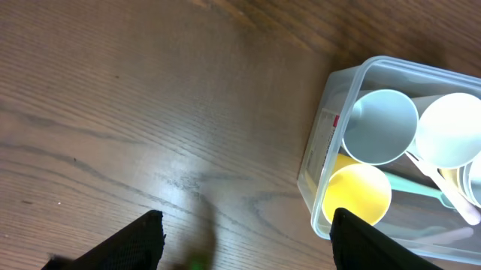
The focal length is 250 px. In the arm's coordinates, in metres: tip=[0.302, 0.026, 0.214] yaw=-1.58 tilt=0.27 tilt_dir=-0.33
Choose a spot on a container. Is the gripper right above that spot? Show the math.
Container: pixel (425, 225)
Spot straight below the gripper: (227, 126)
Gap right in the image ≈ 0.303 m
Gap up in the image ≈ -0.157 m
Image right, in the arm's axes = (cos(yaw), sin(yaw)) = (cos(-1.58), sin(-1.58)) = (-0.009, -1.000)
Image up, in the arm's axes = (-sin(yaw), cos(yaw)) = (1.000, -0.009)
Move = gap right × image right + gap up × image up = 0.303 × (-0.009, -1.000) + (-0.157) × (1.000, -0.009) = (-0.160, -0.302) m
Target = tip + move = (0.302, 0.026) + (-0.160, -0.302) = (0.142, -0.276) m
Length of the move = √((-0.160)² + (-0.302)²) = 0.342 m
Lined up (within 0.02 m)? 0.342 ≥ 0.02, so no
